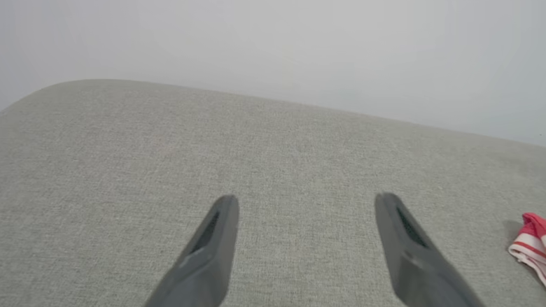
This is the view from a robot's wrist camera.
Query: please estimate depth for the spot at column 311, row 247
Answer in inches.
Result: ~9 in
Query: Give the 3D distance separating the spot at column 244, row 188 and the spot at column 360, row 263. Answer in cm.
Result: ~11 cm
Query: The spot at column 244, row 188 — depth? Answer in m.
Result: ~0.29 m
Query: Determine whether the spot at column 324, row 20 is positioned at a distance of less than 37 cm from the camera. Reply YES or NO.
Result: NO
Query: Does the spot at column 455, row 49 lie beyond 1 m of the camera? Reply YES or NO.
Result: NO
